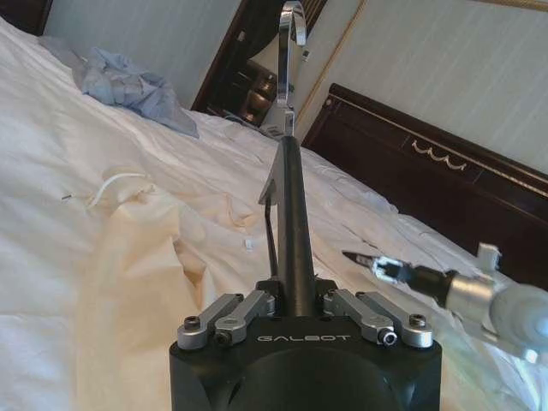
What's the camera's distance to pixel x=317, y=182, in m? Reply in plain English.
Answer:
Approximately 1.3 m.
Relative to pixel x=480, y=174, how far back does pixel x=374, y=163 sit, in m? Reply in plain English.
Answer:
My estimate is 0.4 m.
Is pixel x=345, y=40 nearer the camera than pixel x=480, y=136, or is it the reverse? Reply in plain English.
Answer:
That would be pixel x=480, y=136.
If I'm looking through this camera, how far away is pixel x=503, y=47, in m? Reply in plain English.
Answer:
Estimated at 1.9 m.
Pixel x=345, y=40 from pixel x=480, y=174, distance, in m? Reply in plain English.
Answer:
It comes to 1.5 m.
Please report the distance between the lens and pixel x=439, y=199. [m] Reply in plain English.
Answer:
It's 2.0 m away.
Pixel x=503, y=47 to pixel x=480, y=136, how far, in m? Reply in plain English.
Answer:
Approximately 0.5 m.
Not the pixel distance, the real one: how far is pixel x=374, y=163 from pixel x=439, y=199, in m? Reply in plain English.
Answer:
Roughly 0.5 m.
